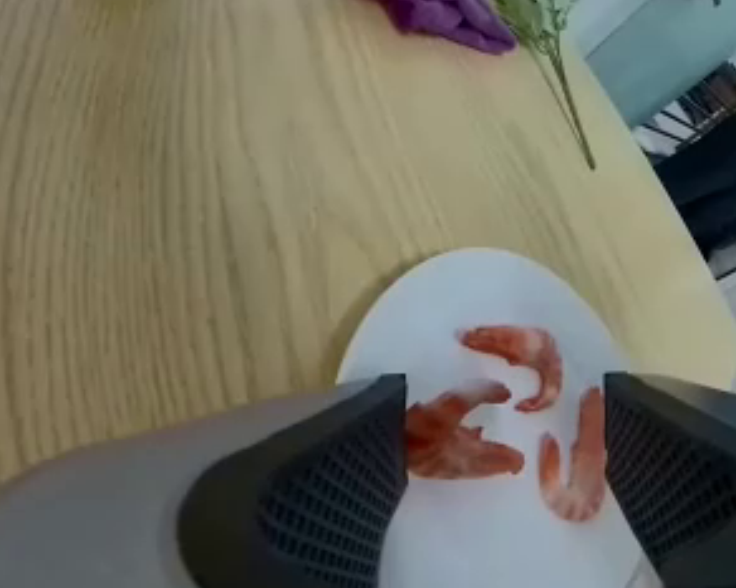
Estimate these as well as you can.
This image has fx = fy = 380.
[request] What's the extra depth of the spot at pixel (530, 508) beyond the spot at pixel (308, 410)? A rough figure will do.
[reply] 4 centimetres
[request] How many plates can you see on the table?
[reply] There is one plate on the table.
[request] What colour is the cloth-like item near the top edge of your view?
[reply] It is purple.
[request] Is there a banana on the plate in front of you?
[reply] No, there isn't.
[request] What's the depth of the shrimps @ (515, 352) in this frame? A rough figure will do.
[reply] 15 centimetres
[request] Measure the straight-line distance from the shrimps @ (515, 352) to the spot at pixel (308, 410). A rough figure will do.
[reply] 9 centimetres
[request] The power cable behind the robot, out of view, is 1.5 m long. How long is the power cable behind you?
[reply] The power cable is 1.5 m long.
[request] What's the as-the-crow-flies distance from the spot at pixel (530, 508) to the spot at pixel (424, 243)? A rough figure will do.
[reply] 11 centimetres
